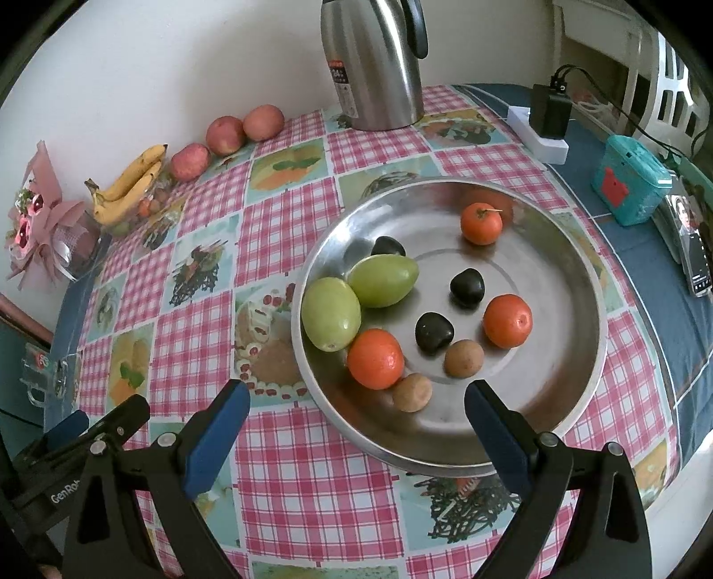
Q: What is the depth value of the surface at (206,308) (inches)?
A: ~9.9 in.
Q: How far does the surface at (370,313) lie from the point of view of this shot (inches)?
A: ~8.2 in.
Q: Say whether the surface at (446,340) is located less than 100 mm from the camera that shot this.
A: No.
